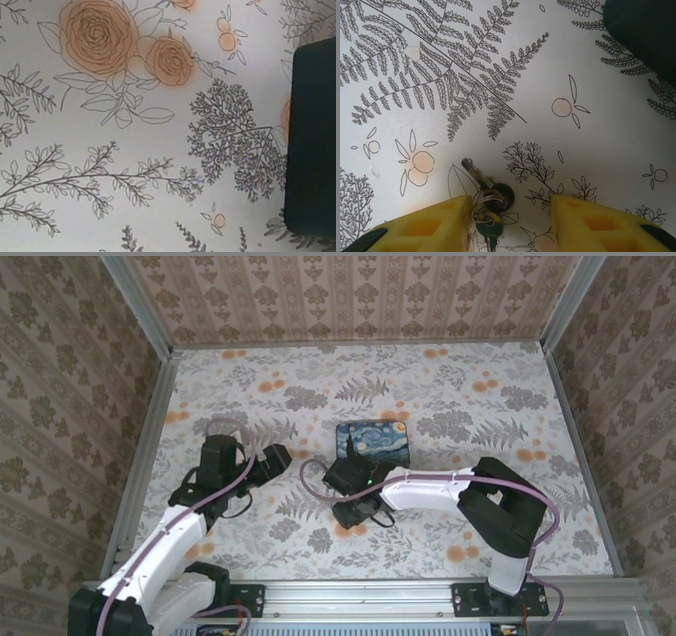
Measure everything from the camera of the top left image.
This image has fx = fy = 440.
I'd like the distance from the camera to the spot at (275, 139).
27.0 centimeters.
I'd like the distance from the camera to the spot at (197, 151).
23.7 centimeters.
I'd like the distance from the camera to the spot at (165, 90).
23.0 centimeters.
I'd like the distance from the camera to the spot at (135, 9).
22.4 centimeters.
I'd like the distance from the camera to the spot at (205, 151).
24.0 centimeters.
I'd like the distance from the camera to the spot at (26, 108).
19.1 centimeters.
